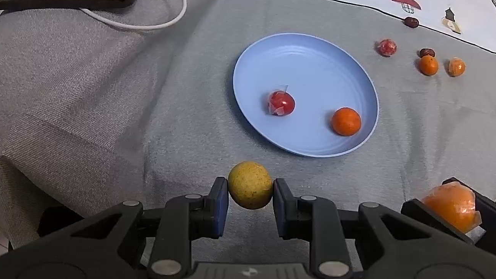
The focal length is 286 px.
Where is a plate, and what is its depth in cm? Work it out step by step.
Position in the image: (309, 59)
Edges: (245, 48), (365, 141)
Size in pixels = sqrt((365 - 245)**2 + (141 - 48)**2) = 152 px
Actual size ~ 19.7 cm
Distance = focal length * actual size / size in pixels = 286 * 19.7 / 152 = 37.1 cm
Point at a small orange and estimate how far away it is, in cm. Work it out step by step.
Position in the image: (346, 121)
Edges: (346, 107), (346, 136)
Size in pixels = 136 - 107 = 29 px
Actual size ~ 3.6 cm
Distance = focal length * actual size / size in pixels = 286 * 3.6 / 29 = 35.5 cm
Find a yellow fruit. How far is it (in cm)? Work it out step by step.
Position in the image: (250, 184)
Edges: (250, 161), (250, 210)
Size in pixels = 210 - 161 = 49 px
Actual size ~ 2.5 cm
Distance = focal length * actual size / size in pixels = 286 * 2.5 / 49 = 14.6 cm
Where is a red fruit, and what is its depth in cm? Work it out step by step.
Position in the image: (281, 102)
Edges: (267, 103), (295, 103)
Size in pixels = 295 - 267 = 28 px
Actual size ~ 3.4 cm
Distance = focal length * actual size / size in pixels = 286 * 3.4 / 28 = 34.7 cm
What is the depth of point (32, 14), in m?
0.188
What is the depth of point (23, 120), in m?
0.142
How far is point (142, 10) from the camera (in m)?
0.240
